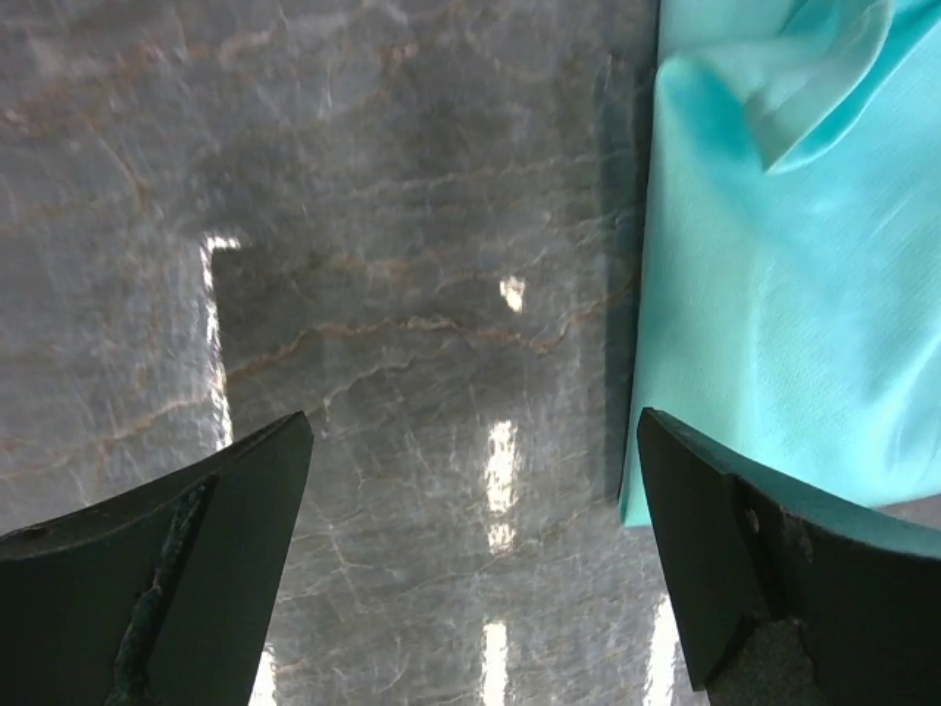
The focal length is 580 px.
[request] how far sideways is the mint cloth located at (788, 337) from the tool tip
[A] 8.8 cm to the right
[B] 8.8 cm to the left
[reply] [A]
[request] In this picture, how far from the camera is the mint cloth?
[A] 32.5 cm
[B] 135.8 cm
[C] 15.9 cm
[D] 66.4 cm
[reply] [C]
